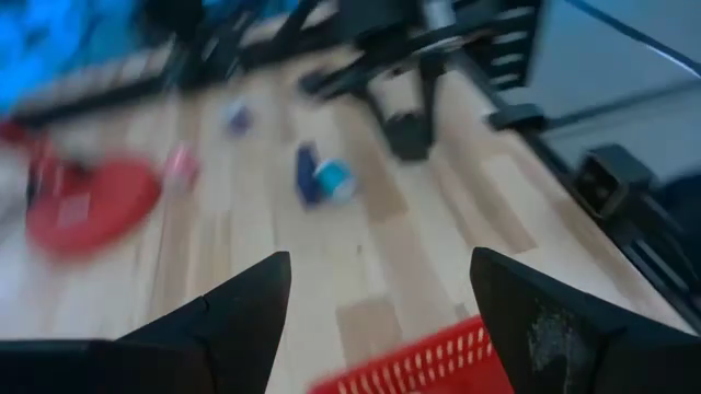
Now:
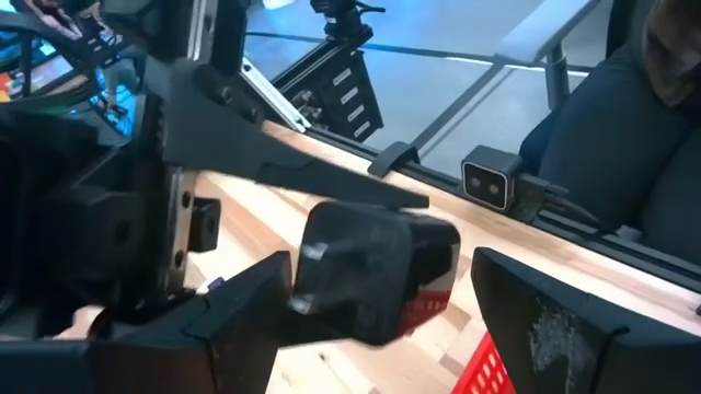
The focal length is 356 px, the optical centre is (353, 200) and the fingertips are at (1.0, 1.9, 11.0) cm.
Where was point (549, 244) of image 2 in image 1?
[624, 273]
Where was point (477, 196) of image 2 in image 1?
[580, 191]
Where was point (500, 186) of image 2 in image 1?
[609, 193]
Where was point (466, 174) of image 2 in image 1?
[584, 166]
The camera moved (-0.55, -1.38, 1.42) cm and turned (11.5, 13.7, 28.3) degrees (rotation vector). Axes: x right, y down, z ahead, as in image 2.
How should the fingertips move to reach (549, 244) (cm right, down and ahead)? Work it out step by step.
Match in image 1: (624, 273)
Lens distortion: small, but the shift is too small to rely on once the turn is undone
Estimated depth ≈ 29.1 cm
Right of the camera ≈ 16.2 cm
Down from the camera ≈ 3.6 cm
From the fingertips = (right, down, depth) - fingertips = (16.2, 3.6, 29.1) - (1.0, 1.9, 11.0) = (15.2, 1.7, 18.1) cm
Between the fingers? no
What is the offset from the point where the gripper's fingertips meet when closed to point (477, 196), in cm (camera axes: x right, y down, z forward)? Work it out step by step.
Match in image 1: (580, 191)
Lens distortion: small, but the shift is too small to rely on once the turn is undone
Estimated depth ≈ 32.9 cm
Right of the camera = (x - centre x) · depth / focal length = (477 - 353) · 32.9 / 356 = 11.5 cm
Down from the camera = (y - centre y) · depth / focal length = (196 - 200) · 32.9 / 356 = -0.4 cm
From the fingertips = (right, down, depth) - fingertips = (11.5, -0.4, 32.9) - (1.0, 1.9, 11.0) = (10.5, -2.3, 21.9) cm
Between the fingers? no
